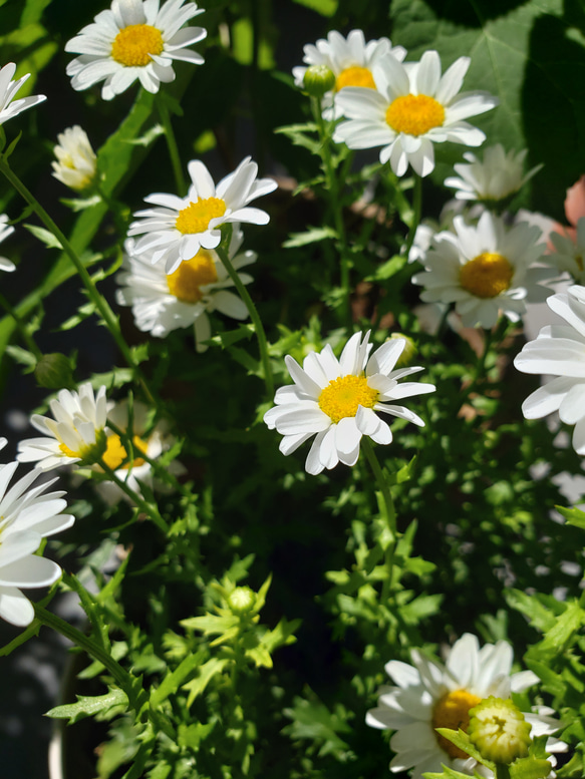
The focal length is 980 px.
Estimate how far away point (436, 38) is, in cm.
23.0
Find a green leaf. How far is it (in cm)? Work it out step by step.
Pixel: (89, 706)
Edge pixels: (47, 716), (126, 696)
Size in the image = √((126 - 47)² + (716 - 696)²) = 81 px
True size ≈ 1.5 cm
Depth = focal length · true size / size in the image = 980 · 1.5 / 81 = 18.1 cm
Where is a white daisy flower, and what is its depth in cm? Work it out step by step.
Pixel: (342, 400)
Edge pixels: (280, 444), (420, 368)
Size in the image = √((420 - 280)² + (444 - 368)²) = 159 px
True size ≈ 2.7 cm
Depth = focal length · true size / size in the image = 980 · 2.7 / 159 = 16.6 cm
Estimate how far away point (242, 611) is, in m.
0.19
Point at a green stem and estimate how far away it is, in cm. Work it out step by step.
Pixel: (335, 208)
Edge pixels: (317, 97), (351, 330)
Size in the image = √((351 - 317)² + (330 - 97)²) = 235 px
True size ≈ 5.1 cm
Depth = focal length · true size / size in the image = 980 · 5.1 / 235 = 21.3 cm
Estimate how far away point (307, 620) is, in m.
0.26
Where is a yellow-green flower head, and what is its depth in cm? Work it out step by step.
Pixel: (499, 730)
Edge pixels: (480, 703), (518, 757)
Size in the image = √((518 - 480)² + (757 - 703)²) = 66 px
True size ≈ 1.1 cm
Depth = focal length · true size / size in the image = 980 · 1.1 / 66 = 16.3 cm
